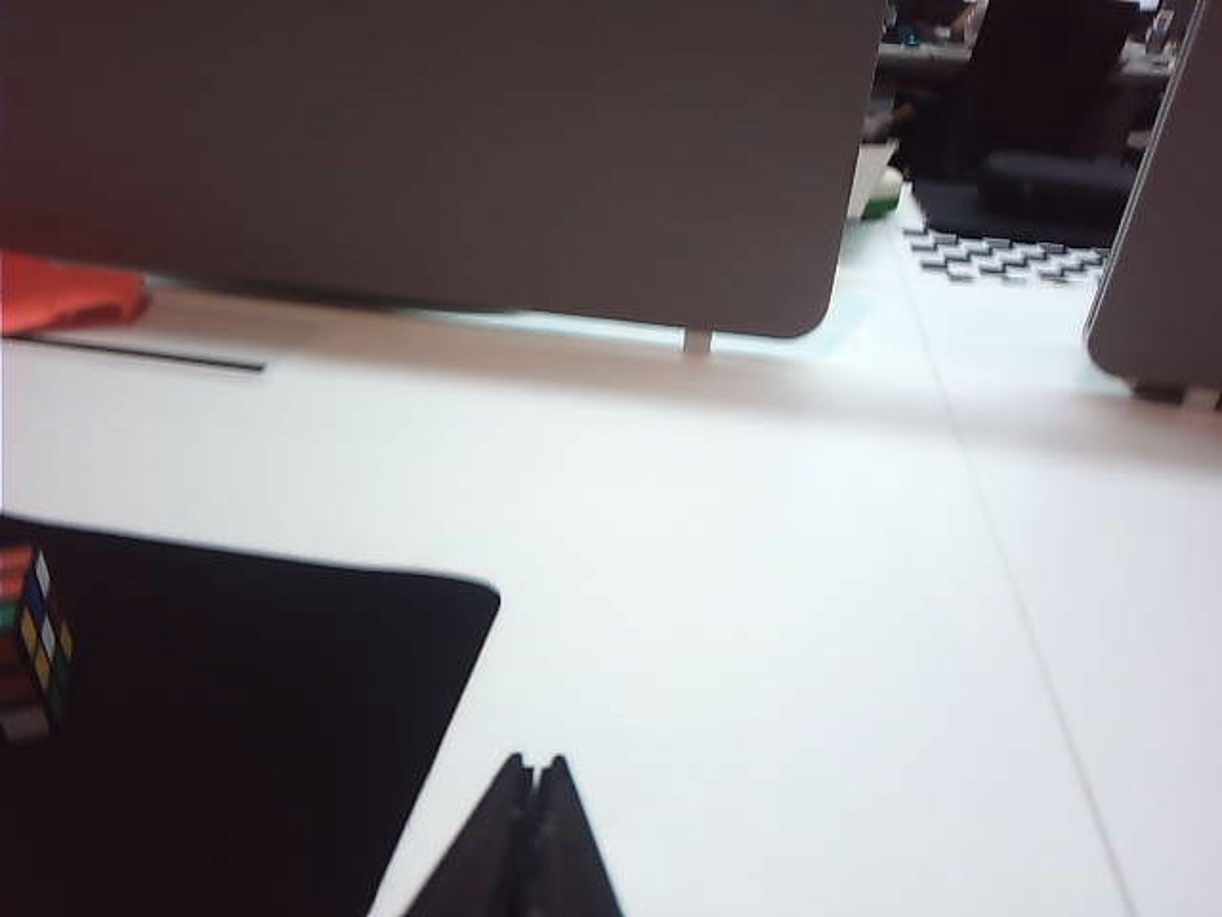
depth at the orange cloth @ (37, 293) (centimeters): 73
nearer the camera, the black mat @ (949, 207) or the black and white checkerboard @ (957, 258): black and white checkerboard
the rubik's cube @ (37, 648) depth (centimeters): 35
